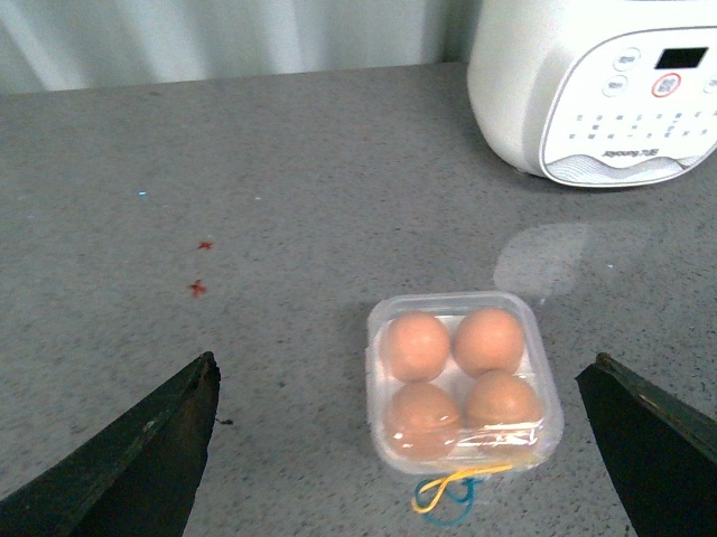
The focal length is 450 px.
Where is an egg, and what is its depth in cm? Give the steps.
Position in the image: (489, 340)
Edges: (454, 344), (523, 338)
Apparent span = √((523 − 454)² + (344 − 338)²) = 69 px
Real span ≈ 3.9 cm
Distance from the camera = focal length × real span ÷ apparent span = 450 × 3.9 ÷ 69 = 25.4 cm
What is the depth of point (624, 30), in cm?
29.1
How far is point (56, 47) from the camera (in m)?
0.52
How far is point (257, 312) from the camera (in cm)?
33.6
